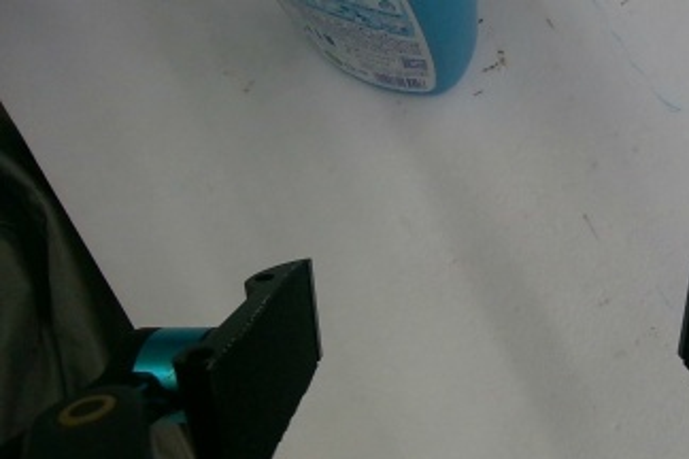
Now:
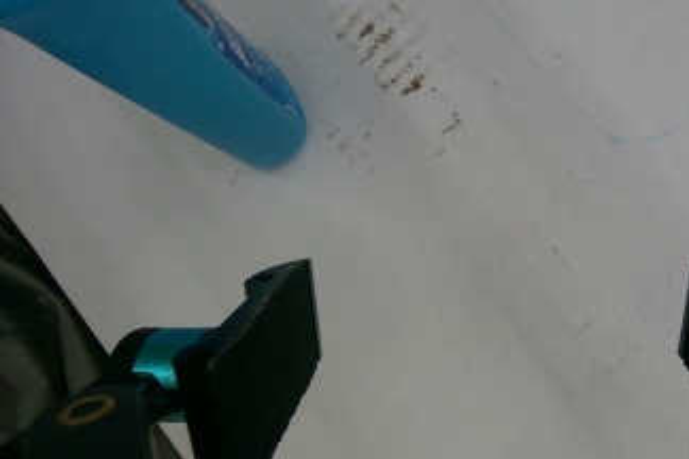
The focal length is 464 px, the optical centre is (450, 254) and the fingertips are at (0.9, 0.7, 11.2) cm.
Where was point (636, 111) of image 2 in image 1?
out of view
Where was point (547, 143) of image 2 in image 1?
[596, 99]
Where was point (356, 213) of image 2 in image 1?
[378, 146]
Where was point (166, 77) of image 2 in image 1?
out of view
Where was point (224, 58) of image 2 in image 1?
out of view
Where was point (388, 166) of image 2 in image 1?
[418, 99]
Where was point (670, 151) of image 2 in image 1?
out of view
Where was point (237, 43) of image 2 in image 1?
out of view
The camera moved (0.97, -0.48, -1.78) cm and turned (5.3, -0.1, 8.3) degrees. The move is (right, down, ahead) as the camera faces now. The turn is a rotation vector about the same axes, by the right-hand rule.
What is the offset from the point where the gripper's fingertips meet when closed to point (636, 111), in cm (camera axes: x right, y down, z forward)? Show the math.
Same point in image 1: out of view, so can't triangulate
Estimated depth ≈ 26.1 cm
Right of the camera = (x - centre x) × depth / focal length = (636 - 450) × 26.1 / 464 = 10.5 cm
Down from the camera = (y - centre y) × depth / focal length = (111 - 254) × 26.1 / 464 = -8.0 cm
From the fingertips = (right, down, depth) - fingertips = (10.5, -8.0, 26.1) - (0.9, 0.7, 11.2) = (9.6, -8.7, 14.9) cm
Is that point where the fingertips would close? no
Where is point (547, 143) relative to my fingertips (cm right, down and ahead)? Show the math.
Same point in image 1: (596, 99)
Lens distortion: small
Corrected for the turn = (596, 99) rotated by (-5.3, 0.1, -8.3) degrees = (573, 126)
Disparity in x = 573 - 547 = 26 px
Pixels from centre = 573 - 450 = 123 px
Depth = (focal length × move right - pixels from centre × move ahead) / disparity = (464 × 0.97 - 123 × (-1.78)) / 26 = (450.08 - (-218.94)) / 26 = 669.02 / 26 = 25.7 cm
Right of the camera = (x - centre x) × depth / focal length = (547 - 450) × 25.7 / 464 = 5.4 cm
Down from the camera = (y - centre y) × depth / focal length = (143 - 254) × 25.7 / 464 = -6.1 cm
From the fingertips = (right, down, depth) - fingertips = (5.4, -6.1, 25.7) - (0.9, 0.7, 11.2) = (4.5, -6.8, 14.5) cm
Is that point where the fingertips would close? no
